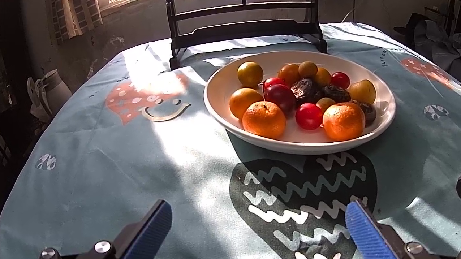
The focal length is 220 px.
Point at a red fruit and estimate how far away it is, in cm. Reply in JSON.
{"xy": [309, 115], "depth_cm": 23.8}
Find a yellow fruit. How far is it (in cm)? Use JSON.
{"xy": [250, 74], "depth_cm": 31.4}
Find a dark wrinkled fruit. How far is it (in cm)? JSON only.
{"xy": [307, 92], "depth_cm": 26.6}
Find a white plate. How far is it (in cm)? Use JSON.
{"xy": [222, 84], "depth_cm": 31.5}
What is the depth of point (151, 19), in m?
0.907
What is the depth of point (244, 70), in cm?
31.5
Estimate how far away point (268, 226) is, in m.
0.172
